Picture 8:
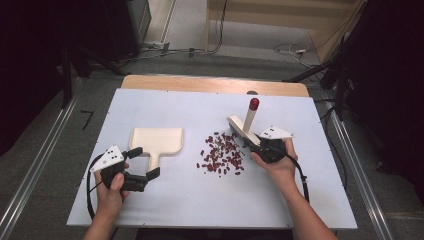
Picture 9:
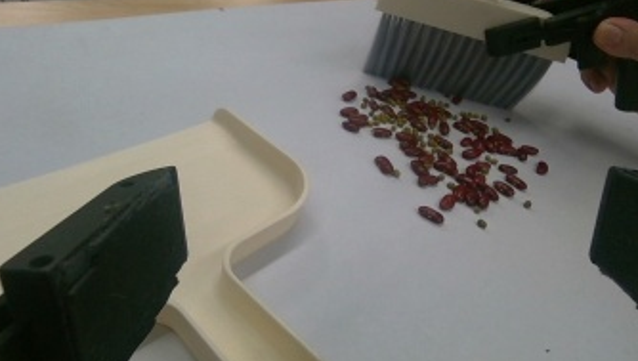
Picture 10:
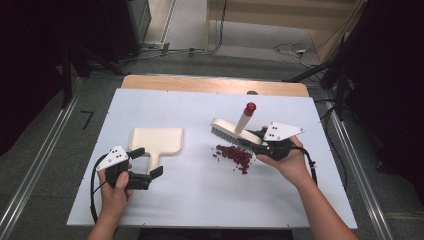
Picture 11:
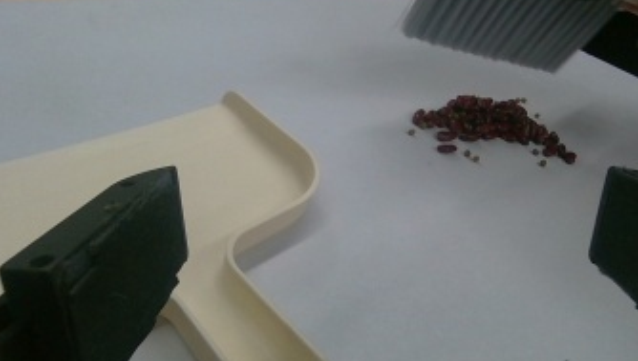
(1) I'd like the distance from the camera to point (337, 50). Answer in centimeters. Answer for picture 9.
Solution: 41.8 cm
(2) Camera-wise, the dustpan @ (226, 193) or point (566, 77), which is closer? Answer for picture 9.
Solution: The dustpan @ (226, 193)
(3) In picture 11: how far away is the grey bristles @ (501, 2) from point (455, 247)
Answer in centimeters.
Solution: 15.4 cm
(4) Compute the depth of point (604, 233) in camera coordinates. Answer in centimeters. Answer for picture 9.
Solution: 8.5 cm
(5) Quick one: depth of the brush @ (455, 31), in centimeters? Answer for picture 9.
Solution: 32.5 cm
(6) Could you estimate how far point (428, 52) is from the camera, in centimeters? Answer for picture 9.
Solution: 35.2 cm
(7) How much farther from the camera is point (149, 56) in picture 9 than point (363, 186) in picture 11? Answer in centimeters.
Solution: 9.5 cm
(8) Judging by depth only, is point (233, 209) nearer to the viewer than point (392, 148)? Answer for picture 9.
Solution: Yes
